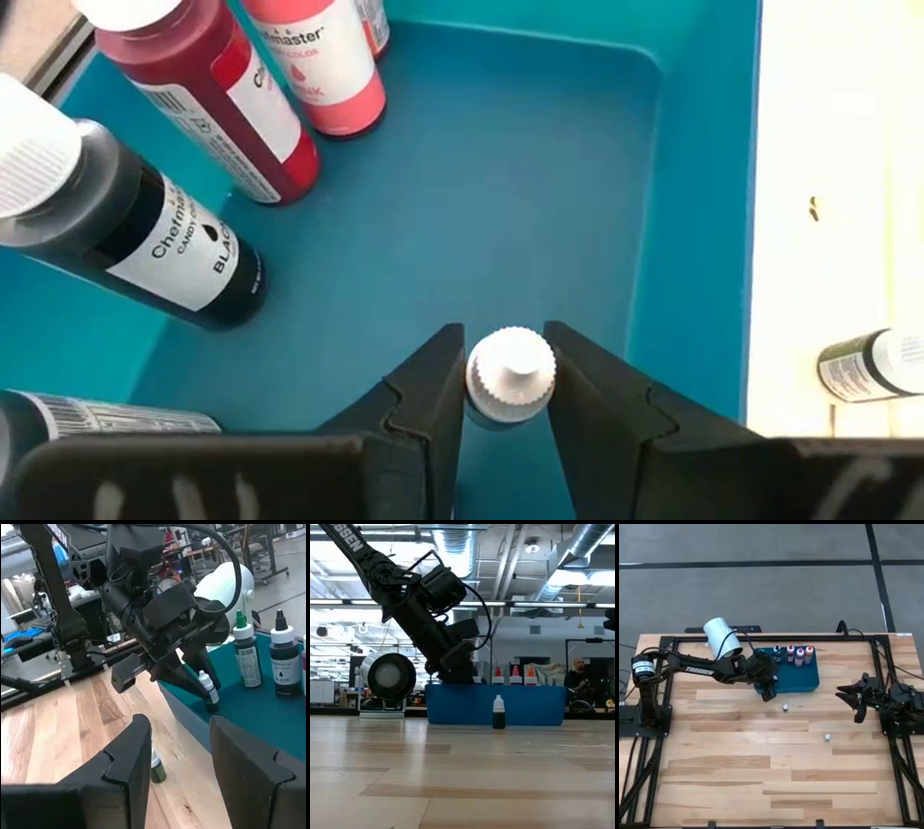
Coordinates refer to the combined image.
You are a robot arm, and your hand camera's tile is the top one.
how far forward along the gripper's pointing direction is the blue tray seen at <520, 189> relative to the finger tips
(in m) 0.089 m
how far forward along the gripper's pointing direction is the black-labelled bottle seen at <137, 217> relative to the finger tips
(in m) 0.016 m
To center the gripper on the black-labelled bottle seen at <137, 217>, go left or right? left
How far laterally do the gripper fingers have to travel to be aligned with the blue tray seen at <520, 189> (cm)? 1.1 cm to the right
